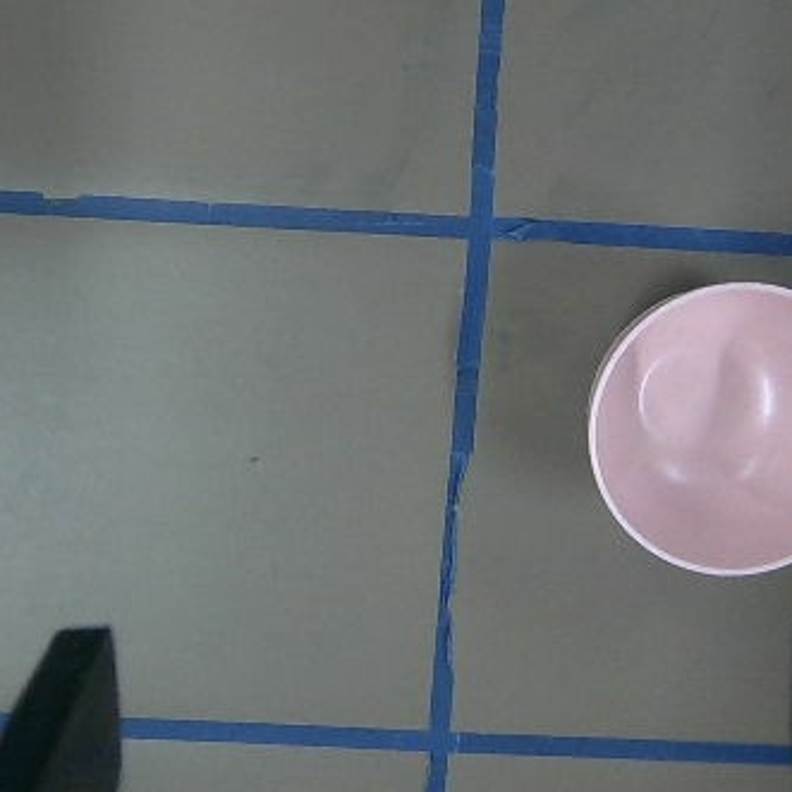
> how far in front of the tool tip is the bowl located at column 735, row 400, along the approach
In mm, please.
~333 mm
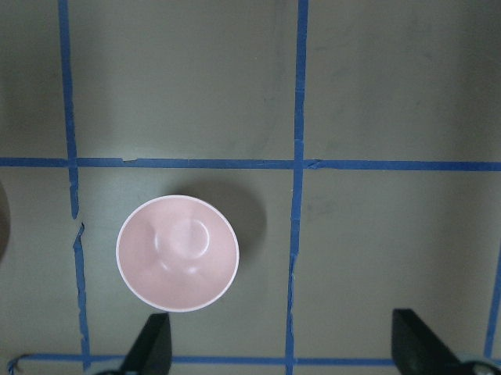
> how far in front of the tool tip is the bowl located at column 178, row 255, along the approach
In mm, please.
~242 mm
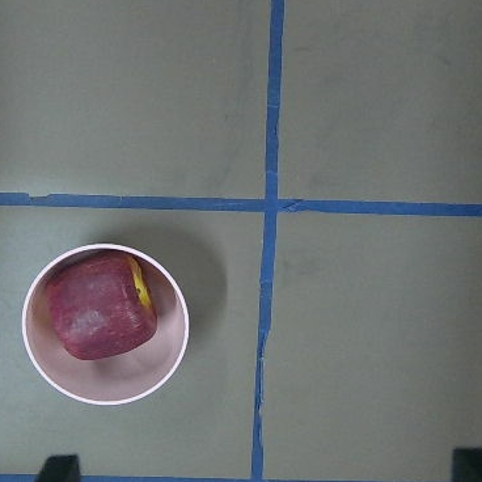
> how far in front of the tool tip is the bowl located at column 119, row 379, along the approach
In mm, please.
~303 mm
